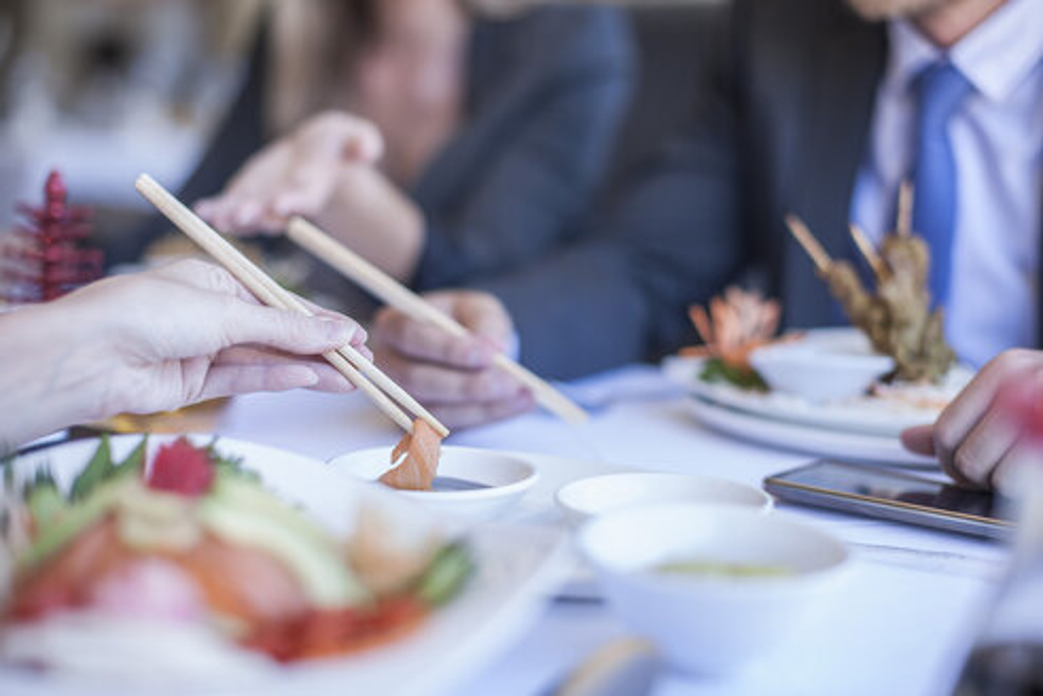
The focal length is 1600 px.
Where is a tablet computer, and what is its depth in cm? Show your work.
Pixel: (893, 497)
Edge pixels: (766, 478), (1010, 518)
Size in the image = √((1010 − 766)² + (518 − 478)²) = 247 px
Actual size ≈ 16.6 cm
Depth = focal length × actual size ÷ size in the image = 1600 × 16.6 ÷ 247 = 107.5 cm
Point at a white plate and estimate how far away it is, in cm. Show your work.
Pixel: (810, 410)
Edge pixels: (664, 372), (935, 414)
Size in the image = √((935 − 664)² + (414 − 372)²) = 274 px
Actual size ≈ 21.6 cm
Depth = focal length × actual size ÷ size in the image = 1600 × 21.6 ÷ 274 = 126.1 cm
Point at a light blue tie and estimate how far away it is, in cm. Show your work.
Pixel: (938, 168)
Edge pixels: (938, 304), (940, 62)
Size in the image = √((940 − 938)² + (304 − 62)²) = 242 px
Actual size ≈ 24.7 cm
Depth = focal length × actual size ÷ size in the image = 1600 × 24.7 ÷ 242 = 163.3 cm
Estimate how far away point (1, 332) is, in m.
0.954
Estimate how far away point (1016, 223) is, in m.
1.732
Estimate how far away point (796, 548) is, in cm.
86.6
